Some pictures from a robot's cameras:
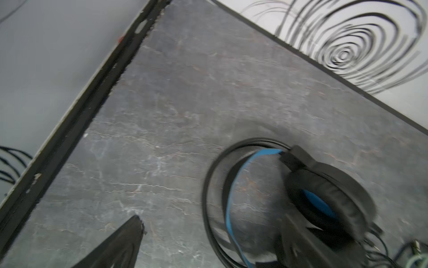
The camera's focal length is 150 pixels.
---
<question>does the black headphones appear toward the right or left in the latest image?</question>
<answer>Right.</answer>
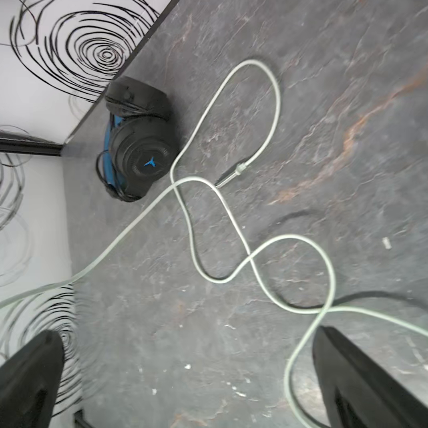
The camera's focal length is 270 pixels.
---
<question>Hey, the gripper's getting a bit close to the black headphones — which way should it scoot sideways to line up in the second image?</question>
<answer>Left.</answer>
